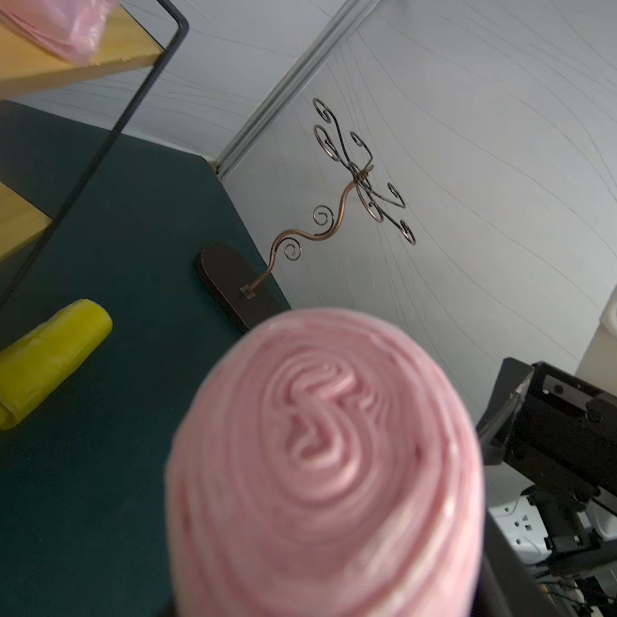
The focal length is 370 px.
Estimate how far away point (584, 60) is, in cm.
60.3
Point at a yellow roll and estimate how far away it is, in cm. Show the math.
Pixel: (31, 366)
Edge pixels: (20, 339), (53, 390)
Span in the image = √((53 − 20)² + (390 − 339)²) = 61 px
Actual span ≈ 5.6 cm
Distance = focal length × actual span / span in the image = 370 × 5.6 / 61 = 34.0 cm
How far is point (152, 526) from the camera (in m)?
0.390
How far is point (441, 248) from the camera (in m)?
0.718
